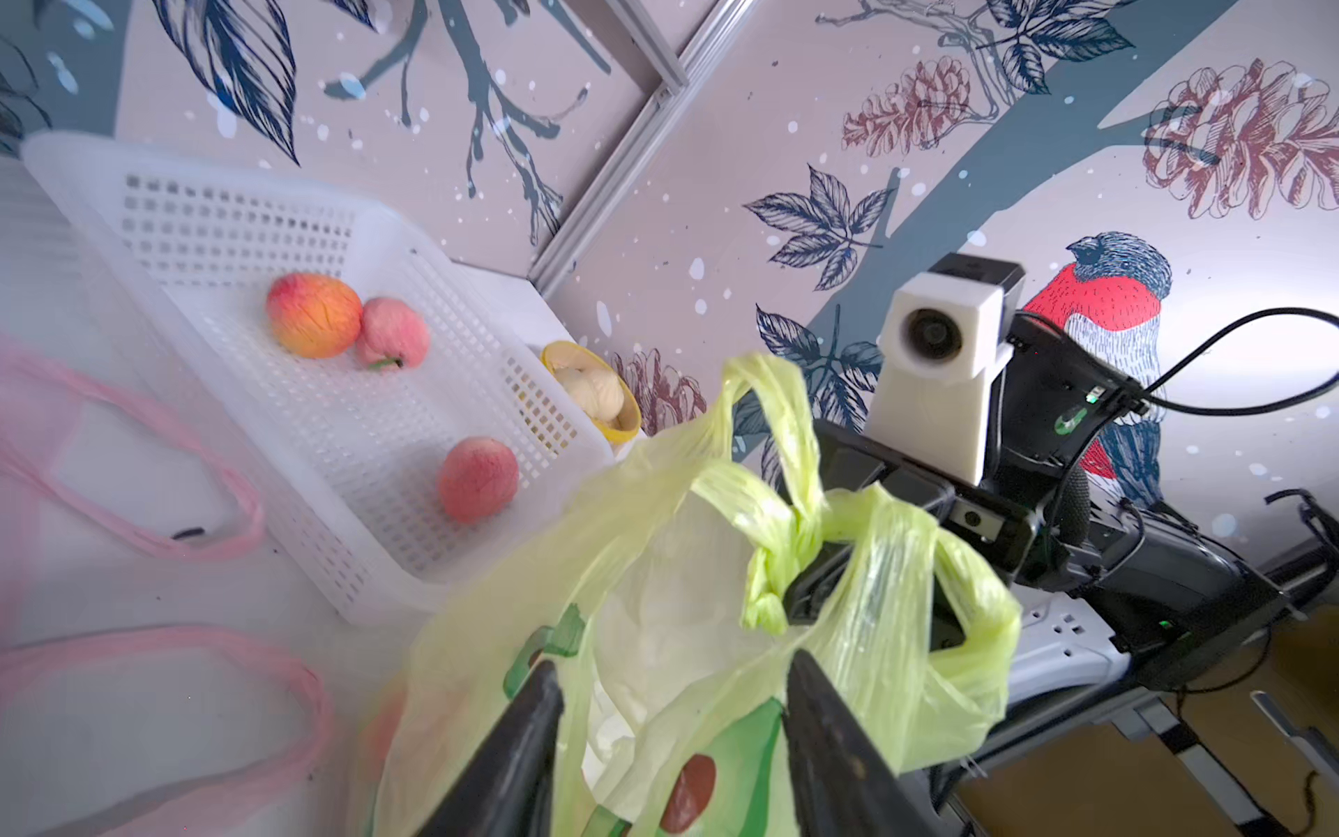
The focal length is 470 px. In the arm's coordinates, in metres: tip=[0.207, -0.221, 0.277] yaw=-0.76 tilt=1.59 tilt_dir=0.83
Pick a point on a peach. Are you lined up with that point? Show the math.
Peach: pixel (314, 306)
Spot straight below the gripper: below the image
Offset right in the image ≈ -0.214 m
Offset up in the image ≈ 0.310 m
Image right, in the arm's axes = (cos(yaw), sin(yaw)) = (cos(-0.76), sin(-0.76)) = (0.725, -0.689)
Image up, in the arm's axes = (-sin(yaw), cos(yaw)) = (0.689, 0.725)
Move = offset right * image right + offset up * image up = -0.214 * (0.725, -0.689) + 0.310 * (0.689, 0.725) = (0.058, 0.372) m
New position = tip + move = (0.207, -0.221) + (0.058, 0.372) = (0.265, 0.151) m
Distance to move = sqrt(0.058^2 + 0.372^2) = 0.376 m
Lined up (within 0.02 m)? 0.376 >= 0.02, so no
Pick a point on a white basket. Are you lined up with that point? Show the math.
White basket: pixel (341, 437)
Spot straight below the gripper: below the image
Offset right in the image ≈ -0.140 m
Offset up in the image ≈ 0.272 m
Image right, in the arm's axes = (cos(yaw), sin(yaw)) = (cos(-0.76), sin(-0.76)) = (0.725, -0.689)
Image up, in the arm's axes = (-sin(yaw), cos(yaw)) = (0.689, 0.725)
Move = offset right * image right + offset up * image up = -0.140 * (0.725, -0.689) + 0.272 * (0.689, 0.725) = (0.086, 0.294) m
New position = tip + move = (0.207, -0.221) + (0.086, 0.294) = (0.293, 0.073) m
Distance to move = sqrt(0.086^2 + 0.294^2) = 0.306 m
Lined up (within 0.02 m)? 0.306 >= 0.02, so no
